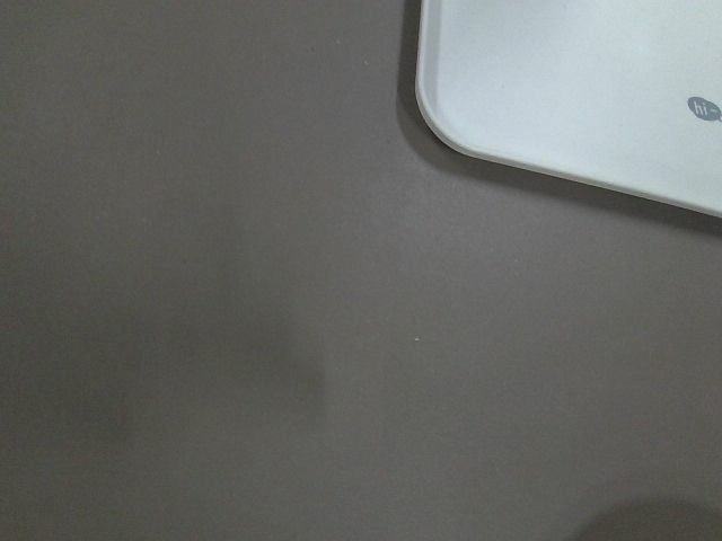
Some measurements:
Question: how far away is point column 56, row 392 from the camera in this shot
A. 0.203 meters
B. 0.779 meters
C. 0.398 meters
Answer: A

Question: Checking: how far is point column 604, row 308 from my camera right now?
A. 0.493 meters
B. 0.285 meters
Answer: B

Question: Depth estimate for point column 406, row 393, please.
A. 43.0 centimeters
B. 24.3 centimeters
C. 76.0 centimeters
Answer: B

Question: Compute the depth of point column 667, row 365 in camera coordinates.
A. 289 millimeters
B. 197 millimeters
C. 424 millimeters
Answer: A

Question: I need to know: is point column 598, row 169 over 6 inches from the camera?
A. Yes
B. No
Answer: A

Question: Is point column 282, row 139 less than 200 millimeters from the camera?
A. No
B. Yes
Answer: A

